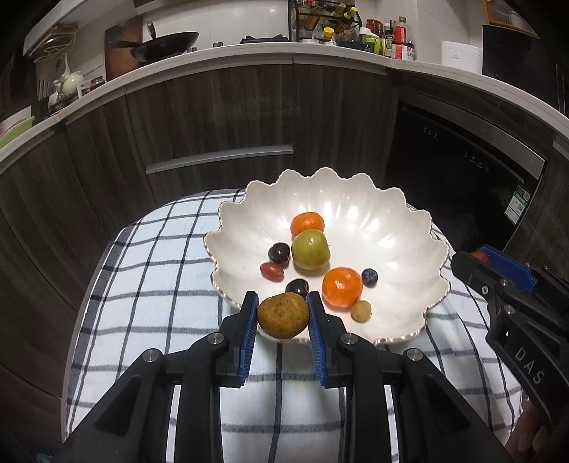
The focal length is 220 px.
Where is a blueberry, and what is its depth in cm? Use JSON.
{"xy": [279, 253], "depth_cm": 26.5}
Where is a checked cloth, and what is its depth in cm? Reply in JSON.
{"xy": [153, 295], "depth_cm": 24.6}
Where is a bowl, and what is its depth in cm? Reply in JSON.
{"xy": [372, 229], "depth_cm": 30.8}
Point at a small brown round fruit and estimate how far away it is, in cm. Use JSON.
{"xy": [283, 314], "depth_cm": 10.1}
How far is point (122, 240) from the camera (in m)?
0.315
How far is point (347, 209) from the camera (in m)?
0.332
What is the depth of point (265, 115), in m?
0.662
